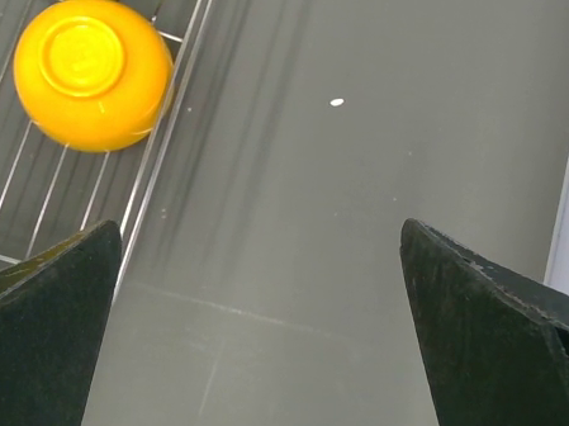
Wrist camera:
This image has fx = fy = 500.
### Mirror this picture across its vertical midline: is the orange bowl at [93, 67] now right or left of centre? Answer in JSON.
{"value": "right"}

### If someone blew on the orange bowl at [93, 67] from the side facing the middle of the photo, which way would it drift in the image, left or right? Answer in JSON.
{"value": "left"}

